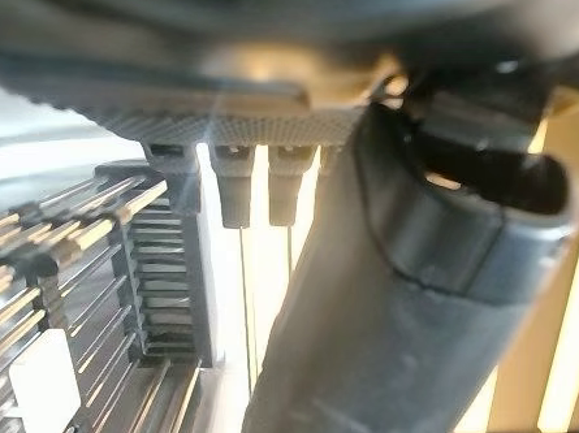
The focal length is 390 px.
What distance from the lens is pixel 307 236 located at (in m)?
0.062

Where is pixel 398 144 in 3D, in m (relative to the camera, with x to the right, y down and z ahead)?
(0.014, -0.009, 0.052)

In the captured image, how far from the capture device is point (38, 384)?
23.0cm

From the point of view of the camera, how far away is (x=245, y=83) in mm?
62

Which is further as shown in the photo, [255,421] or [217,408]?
[217,408]

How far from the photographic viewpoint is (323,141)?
0.086 m

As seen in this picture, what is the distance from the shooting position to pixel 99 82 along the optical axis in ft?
0.212

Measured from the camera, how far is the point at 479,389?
0.058m

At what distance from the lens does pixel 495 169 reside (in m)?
0.058

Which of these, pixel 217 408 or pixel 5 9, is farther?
pixel 217 408

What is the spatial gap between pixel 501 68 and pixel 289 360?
0.171 ft

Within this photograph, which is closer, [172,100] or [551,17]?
[551,17]

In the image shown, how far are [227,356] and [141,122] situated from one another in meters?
0.388

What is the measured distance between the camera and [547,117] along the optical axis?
5.7 cm

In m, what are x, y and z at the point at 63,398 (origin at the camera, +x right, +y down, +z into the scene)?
(-0.154, 0.123, 0.254)

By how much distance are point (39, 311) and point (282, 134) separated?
235 mm

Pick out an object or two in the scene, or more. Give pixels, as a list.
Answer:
- rack tines [9, 356]
